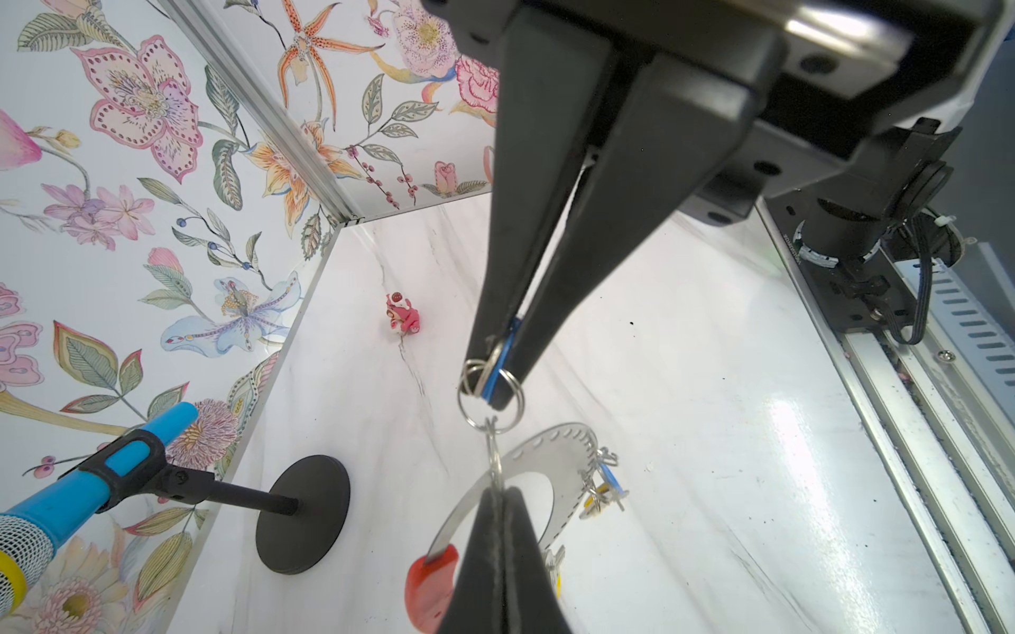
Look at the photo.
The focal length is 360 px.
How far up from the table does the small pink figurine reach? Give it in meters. 0.06
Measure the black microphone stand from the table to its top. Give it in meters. 0.19
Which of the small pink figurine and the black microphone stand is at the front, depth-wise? black microphone stand
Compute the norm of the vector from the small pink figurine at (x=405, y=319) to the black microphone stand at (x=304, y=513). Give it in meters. 0.24
